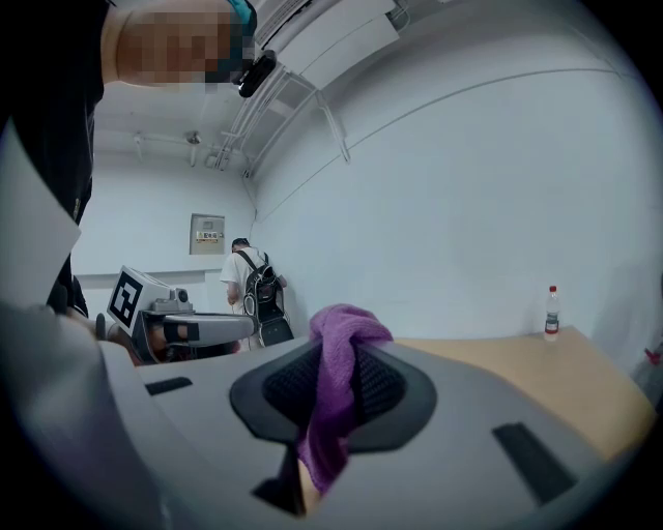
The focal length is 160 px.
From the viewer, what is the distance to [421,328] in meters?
0.793

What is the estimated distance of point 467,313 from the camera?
2.063ft

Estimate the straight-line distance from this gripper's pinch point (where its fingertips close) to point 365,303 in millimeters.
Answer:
1001

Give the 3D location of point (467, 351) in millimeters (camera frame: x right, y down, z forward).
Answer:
(593, 411, 519)

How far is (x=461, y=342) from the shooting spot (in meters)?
0.611

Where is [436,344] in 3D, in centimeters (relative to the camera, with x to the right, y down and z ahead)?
(52.4, 43.8, 67.5)

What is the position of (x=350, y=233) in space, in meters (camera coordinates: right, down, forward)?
(0.105, -0.197, 1.119)

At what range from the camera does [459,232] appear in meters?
0.660

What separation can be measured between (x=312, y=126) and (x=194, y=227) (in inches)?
76.38

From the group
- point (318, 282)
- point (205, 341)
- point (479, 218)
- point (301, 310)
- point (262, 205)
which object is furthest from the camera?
point (262, 205)

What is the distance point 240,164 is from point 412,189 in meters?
2.622

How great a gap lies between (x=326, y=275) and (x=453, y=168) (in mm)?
1141

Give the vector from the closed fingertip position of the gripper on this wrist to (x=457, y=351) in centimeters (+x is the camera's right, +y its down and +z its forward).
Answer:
(56.5, 36.7, 44.4)

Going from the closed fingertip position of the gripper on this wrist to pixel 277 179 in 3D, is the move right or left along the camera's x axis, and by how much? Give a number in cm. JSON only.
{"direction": "left", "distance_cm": 77.3}

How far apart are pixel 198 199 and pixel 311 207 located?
1781 millimetres

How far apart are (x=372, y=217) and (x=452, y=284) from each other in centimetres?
62.0

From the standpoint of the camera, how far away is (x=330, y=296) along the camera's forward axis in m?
1.266

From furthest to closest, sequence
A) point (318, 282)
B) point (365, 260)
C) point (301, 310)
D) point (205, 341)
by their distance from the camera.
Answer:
point (301, 310), point (318, 282), point (365, 260), point (205, 341)

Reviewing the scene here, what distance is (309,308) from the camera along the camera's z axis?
146.6 cm

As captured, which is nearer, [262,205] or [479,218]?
[479,218]

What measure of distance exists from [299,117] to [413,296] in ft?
7.317

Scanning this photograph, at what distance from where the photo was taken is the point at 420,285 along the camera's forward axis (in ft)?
2.645

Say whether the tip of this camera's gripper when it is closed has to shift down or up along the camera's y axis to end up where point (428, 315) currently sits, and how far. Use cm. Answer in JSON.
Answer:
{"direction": "down", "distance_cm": 25.2}

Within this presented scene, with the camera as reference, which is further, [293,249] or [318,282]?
[293,249]

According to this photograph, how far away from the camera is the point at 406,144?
31.43 inches

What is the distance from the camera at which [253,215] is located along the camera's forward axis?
7.526 feet
